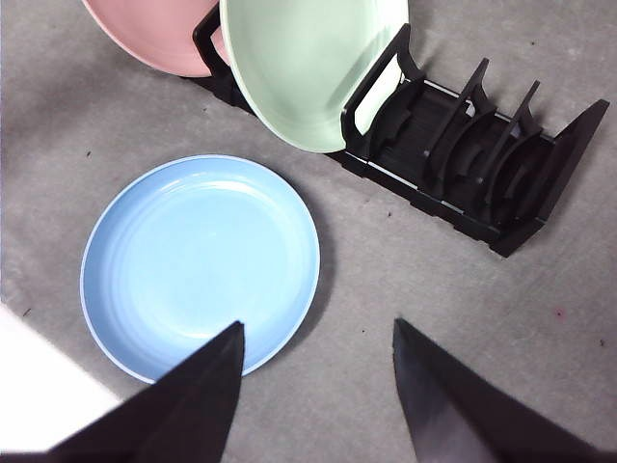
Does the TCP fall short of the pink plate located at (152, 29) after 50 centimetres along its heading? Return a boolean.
False
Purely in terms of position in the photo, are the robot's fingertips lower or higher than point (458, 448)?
Higher
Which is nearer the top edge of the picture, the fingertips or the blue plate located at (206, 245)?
The blue plate located at (206, 245)
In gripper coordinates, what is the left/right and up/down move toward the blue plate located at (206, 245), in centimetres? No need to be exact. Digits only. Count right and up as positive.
(-10, -8)
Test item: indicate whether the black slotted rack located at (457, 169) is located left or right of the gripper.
right
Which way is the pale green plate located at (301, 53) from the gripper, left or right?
left
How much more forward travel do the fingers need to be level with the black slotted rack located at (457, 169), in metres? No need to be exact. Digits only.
0.28
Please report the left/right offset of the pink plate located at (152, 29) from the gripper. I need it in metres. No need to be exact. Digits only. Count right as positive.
-0.15
